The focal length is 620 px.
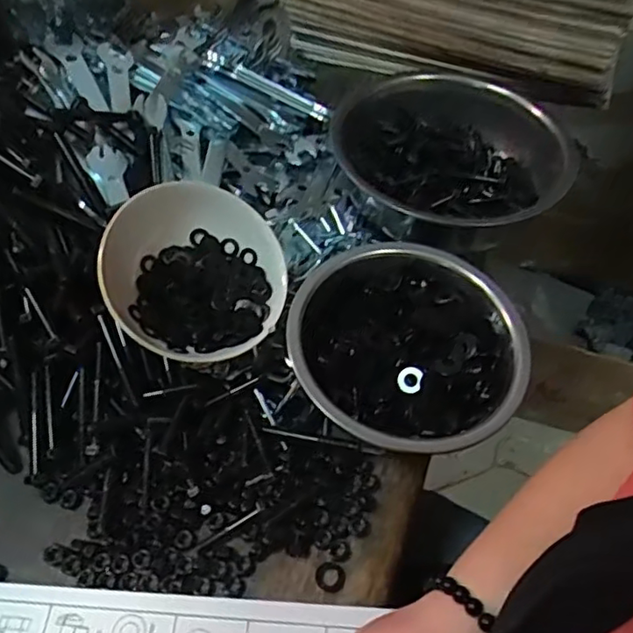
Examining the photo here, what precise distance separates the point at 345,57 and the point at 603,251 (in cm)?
79.9

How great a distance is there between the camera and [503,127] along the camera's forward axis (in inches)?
25.70

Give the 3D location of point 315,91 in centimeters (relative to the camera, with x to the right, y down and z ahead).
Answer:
(-0.2, -27.0, 74.9)

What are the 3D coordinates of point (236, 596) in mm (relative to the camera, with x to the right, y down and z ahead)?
(-53, 184, 409)

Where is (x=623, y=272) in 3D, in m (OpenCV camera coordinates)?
(0.679, -0.098, 1.378)

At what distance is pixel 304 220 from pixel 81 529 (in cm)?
32.5

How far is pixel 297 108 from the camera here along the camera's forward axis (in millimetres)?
674

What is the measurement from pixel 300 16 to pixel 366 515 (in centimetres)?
63.5

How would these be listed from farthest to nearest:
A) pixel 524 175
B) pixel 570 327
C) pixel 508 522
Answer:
pixel 570 327
pixel 524 175
pixel 508 522

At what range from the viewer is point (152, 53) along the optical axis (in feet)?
2.191

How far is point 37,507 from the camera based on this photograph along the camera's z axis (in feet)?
1.445

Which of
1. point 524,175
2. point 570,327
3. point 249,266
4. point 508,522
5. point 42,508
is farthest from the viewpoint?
point 570,327

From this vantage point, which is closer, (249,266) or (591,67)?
(249,266)

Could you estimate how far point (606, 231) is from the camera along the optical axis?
127.6 centimetres

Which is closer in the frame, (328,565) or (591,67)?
(328,565)

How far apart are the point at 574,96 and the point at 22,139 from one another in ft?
1.920

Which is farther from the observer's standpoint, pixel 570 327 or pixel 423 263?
pixel 570 327

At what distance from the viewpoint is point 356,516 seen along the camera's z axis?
1.435 ft

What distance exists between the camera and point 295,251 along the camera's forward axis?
567mm

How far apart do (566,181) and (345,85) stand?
1.102 ft

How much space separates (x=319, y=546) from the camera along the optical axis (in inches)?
16.96

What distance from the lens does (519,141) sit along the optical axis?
65.1 cm

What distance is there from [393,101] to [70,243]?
1.172 ft
